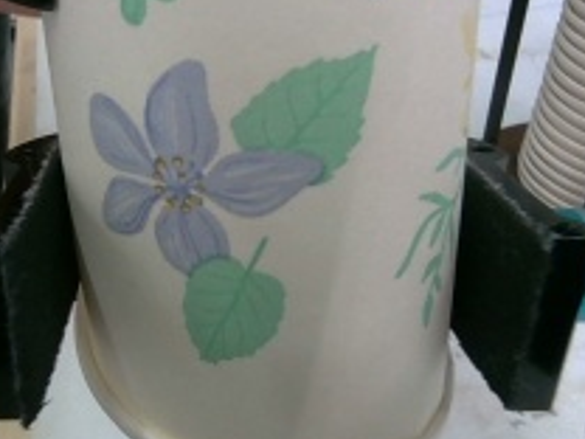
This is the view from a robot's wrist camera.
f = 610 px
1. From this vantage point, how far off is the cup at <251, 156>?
Roughly 2.9 inches
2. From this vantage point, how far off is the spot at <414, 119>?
Roughly 3.1 inches
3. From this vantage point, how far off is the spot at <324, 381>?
Roughly 3.4 inches
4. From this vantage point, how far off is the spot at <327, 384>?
Roughly 3.4 inches
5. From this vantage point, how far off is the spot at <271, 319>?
Roughly 3.2 inches
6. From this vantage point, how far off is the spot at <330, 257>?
Roughly 3.1 inches
